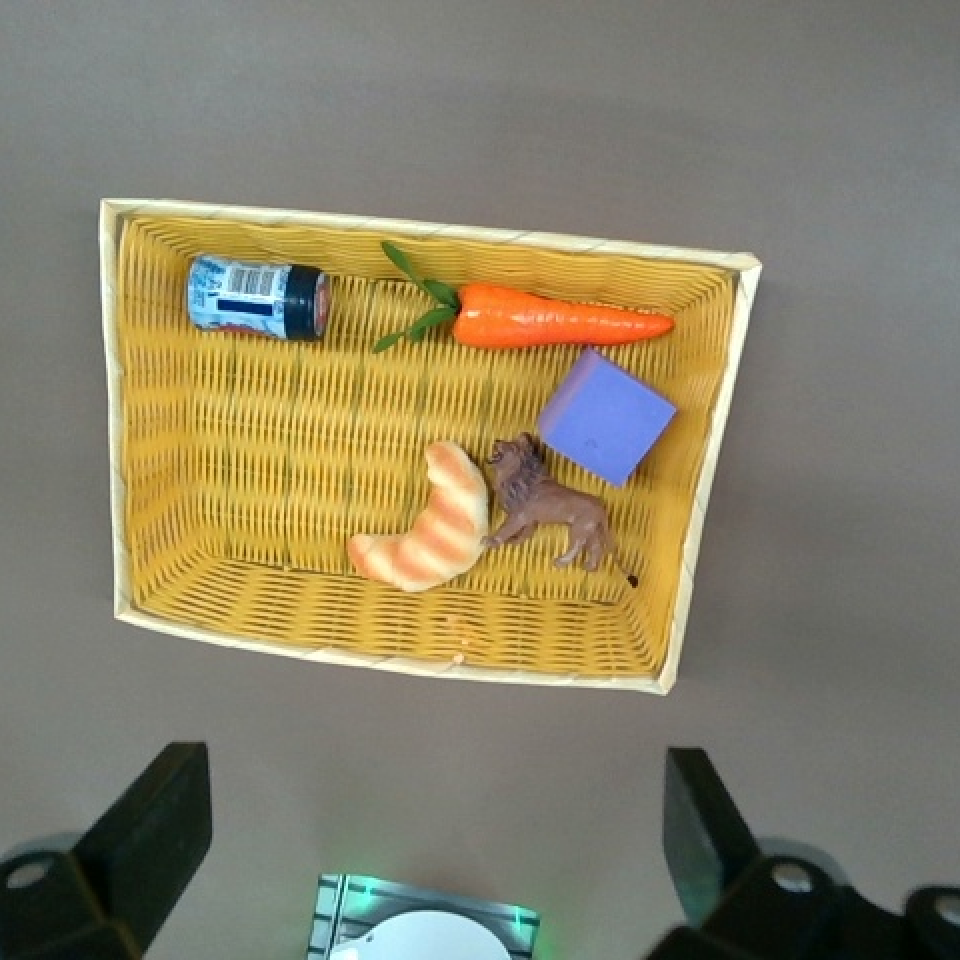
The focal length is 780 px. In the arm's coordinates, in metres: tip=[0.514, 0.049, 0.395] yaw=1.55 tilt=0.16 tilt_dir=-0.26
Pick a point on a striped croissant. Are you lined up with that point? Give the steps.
Striped croissant: at (441, 549)
Spot straight below the gripper: (496, 420)
Gap right in the picture ≈ -0.037 m
Gap up in the picture ≈ -0.082 m
Picture right, in the arm's axes = (cos(yaw), sin(yaw)) = (cos(1.55), sin(1.55)) = (0.021, 1.000)
Picture up, in the arm's axes = (-sin(yaw), cos(yaw)) = (-1.000, 0.021)
Move = gap right × picture right + gap up × picture up = -0.037 × (0.021, 1.000) + (-0.082) × (-1.000, 0.021) = (0.081, -0.039) m
New position = tip + move = (0.514, 0.049) + (0.081, -0.039) = (0.595, 0.010) m
Distance to move = √(0.081² + (-0.039)²) = 0.090 m
Lined up (within 0.02 m)? 0.090 ≥ 0.02, so no
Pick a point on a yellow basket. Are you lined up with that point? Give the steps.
Yellow basket: at (259, 451)
Spot straight below the gripper: (496, 420)
Gap right in the picture ≈ -0.169 m
Gap up in the picture ≈ -0.022 m
Picture right, in the arm's axes = (cos(yaw), sin(yaw)) = (cos(1.55), sin(1.55)) = (0.021, 1.000)
Picture up, in the arm's axes = (-sin(yaw), cos(yaw)) = (-1.000, 0.021)
Move = gap right × picture right + gap up × picture up = -0.169 × (0.021, 1.000) + (-0.022) × (-1.000, 0.021) = (0.018, -0.169) m
New position = tip + move = (0.514, 0.049) + (0.018, -0.169) = (0.532, -0.120) m
Distance to move = √(0.018² + (-0.169)²) = 0.170 m
Lined up (within 0.02 m)? 0.170 ≥ 0.02, so no
